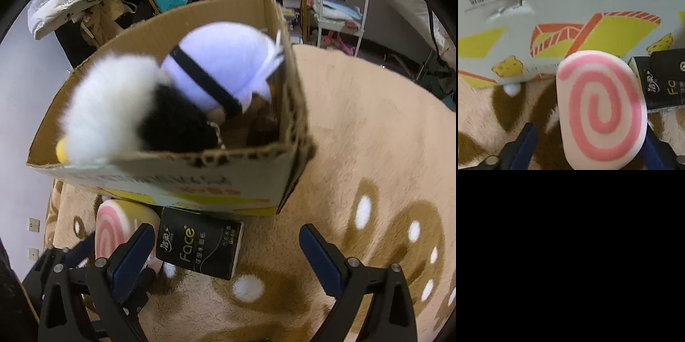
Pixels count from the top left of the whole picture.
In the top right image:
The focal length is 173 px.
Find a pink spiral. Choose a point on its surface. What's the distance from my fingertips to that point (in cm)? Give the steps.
Where the fingertips would meet: at (586, 125), depth: about 13.1 cm
Pink spiral: at (603, 117), depth: about 9.4 cm
Forward = object depth - fingertip depth = 9.4 - 13.1 = -3.7 cm
Right of the fingertips: about 1.0 cm
Down from the fingertips: about -1.5 cm
Distance = sqrt(forward^2 + right^2 + down^2) = sqrt((-3.7)^2 + 1.0^2 + (-1.5)^2) = 4.1 cm
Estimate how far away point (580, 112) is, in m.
0.096
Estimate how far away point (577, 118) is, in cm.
9.4
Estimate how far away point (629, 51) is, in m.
0.132
